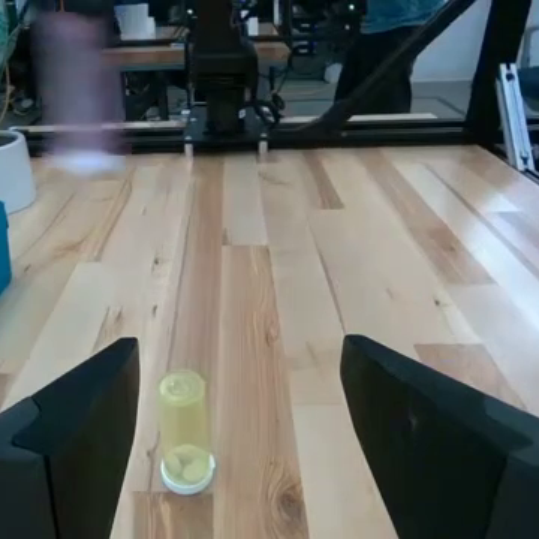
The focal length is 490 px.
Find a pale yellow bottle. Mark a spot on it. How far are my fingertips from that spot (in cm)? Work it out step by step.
Where the fingertips would meet: pixel (246, 360), depth ≈ 11.0 cm
Pale yellow bottle: pixel (186, 431), depth ≈ 22.4 cm
Forward = object depth − fingertip depth = 22.4 − 11.0 = 11.4 cm
Right of the fingertips ≈ -1.7 cm
Down from the fingertips ≈ 5.3 cm
Total distance = √(forward² + right² + down²) = √(11.4² + (-1.7)² + 5.3²) = 12.7 cm
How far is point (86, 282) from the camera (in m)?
0.422
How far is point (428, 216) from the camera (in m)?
0.513
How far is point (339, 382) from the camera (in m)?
0.306
